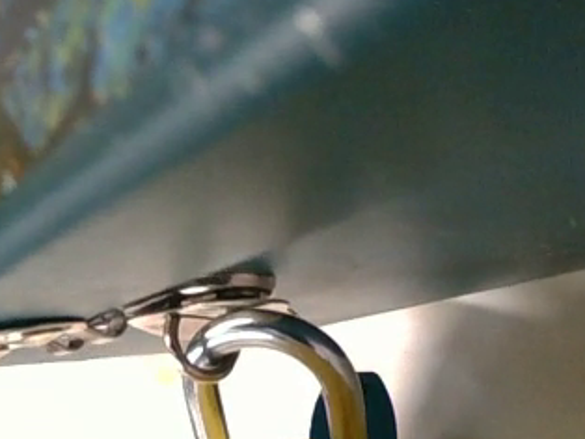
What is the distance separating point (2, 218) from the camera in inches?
2.46

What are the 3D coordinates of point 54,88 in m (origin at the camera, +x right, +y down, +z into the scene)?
(-0.017, -0.010, 0.054)

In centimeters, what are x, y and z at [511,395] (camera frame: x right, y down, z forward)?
(3.1, 2.5, 10.1)

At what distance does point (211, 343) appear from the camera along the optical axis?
88 millimetres

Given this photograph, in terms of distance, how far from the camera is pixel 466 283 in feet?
0.316

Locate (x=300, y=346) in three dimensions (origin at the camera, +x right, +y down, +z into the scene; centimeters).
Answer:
(0.1, 1.5, 8.4)

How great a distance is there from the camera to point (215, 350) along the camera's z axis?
0.089m

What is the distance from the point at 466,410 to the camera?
10.7 centimetres

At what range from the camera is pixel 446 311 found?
0.111m

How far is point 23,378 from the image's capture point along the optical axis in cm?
27.2

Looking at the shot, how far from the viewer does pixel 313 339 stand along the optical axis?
8.4 cm

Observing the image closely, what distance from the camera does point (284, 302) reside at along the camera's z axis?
97 millimetres
